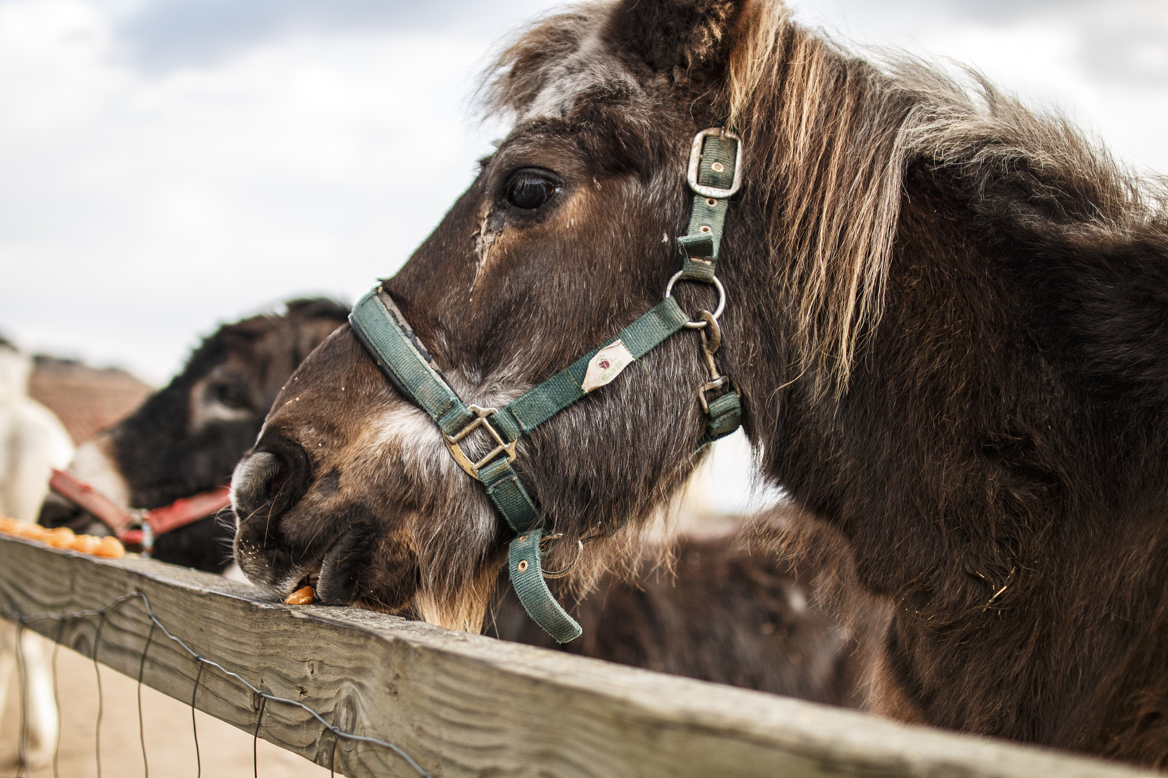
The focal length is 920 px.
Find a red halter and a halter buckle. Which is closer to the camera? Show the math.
Red halter: pixel (142, 518), depth ≈ 119.6 cm
Halter buckle: pixel (470, 430), depth ≈ 56.3 cm
Depths: 56.3 < 119.6
Closer: halter buckle
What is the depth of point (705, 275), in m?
0.564
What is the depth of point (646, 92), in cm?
59.8
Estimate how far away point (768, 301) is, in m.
0.572
